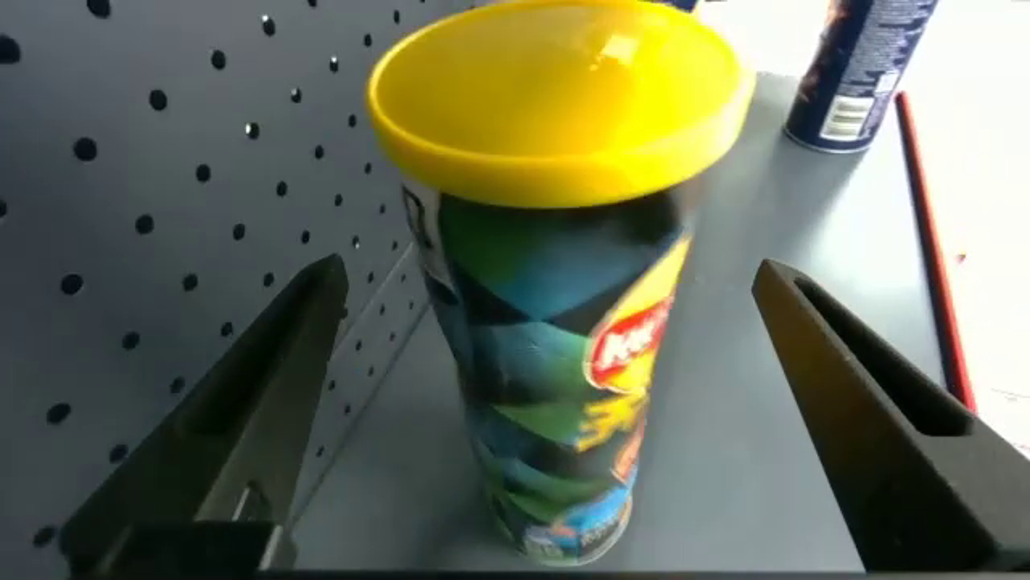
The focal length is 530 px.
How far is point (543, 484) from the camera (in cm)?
16.4
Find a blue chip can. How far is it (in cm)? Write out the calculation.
Location: (852, 73)
Edge pixels: (818, 49), (898, 86)
Span in pixels = sqrt((898 - 818)^2 + (86 - 49)^2) = 88 px
Physical span: about 6.1 cm
Distance = focal length * physical span / span in pixels = 530 * 6.1 / 88 = 36.7 cm
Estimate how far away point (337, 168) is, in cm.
21.8
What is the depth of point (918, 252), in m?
0.319
